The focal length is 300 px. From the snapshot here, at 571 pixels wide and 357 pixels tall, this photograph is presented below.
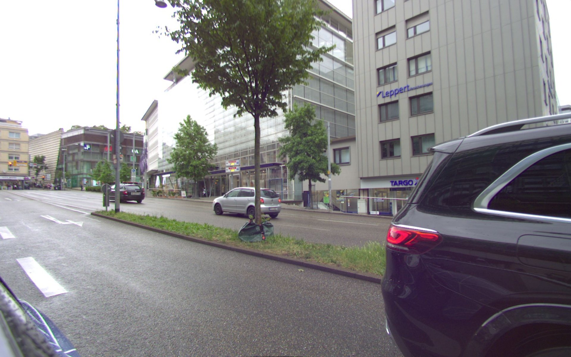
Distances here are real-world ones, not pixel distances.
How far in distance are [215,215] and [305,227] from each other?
5.75m

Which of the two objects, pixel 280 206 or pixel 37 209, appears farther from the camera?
pixel 37 209

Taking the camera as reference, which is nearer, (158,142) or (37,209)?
(37,209)

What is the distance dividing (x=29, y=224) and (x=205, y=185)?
3420cm

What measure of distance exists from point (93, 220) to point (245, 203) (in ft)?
20.0

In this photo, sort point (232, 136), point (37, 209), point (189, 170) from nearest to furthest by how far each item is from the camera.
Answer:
point (37, 209) → point (189, 170) → point (232, 136)

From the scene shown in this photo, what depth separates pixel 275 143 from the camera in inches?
1408

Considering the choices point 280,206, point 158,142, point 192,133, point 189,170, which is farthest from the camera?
point 158,142

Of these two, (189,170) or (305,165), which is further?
(189,170)

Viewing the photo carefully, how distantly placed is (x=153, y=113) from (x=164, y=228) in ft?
239

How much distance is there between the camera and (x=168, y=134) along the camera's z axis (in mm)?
61648

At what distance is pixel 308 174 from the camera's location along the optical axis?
848 inches

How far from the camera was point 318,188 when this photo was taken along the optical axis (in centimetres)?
3019

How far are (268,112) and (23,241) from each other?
7080 mm

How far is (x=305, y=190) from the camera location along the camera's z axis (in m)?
31.4

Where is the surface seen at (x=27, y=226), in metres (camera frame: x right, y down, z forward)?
(-8.88, 1.65, 10.37)

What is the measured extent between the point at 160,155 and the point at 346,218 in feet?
195

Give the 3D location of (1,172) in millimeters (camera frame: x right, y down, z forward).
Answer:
(-75165, -1342, 79905)

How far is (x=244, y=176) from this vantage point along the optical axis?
138ft

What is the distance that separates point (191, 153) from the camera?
105ft

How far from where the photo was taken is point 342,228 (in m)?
10.8

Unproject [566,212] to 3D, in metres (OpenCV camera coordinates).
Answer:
(1.34, 0.16, 1.39)

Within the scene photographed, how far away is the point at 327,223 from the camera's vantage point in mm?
12496
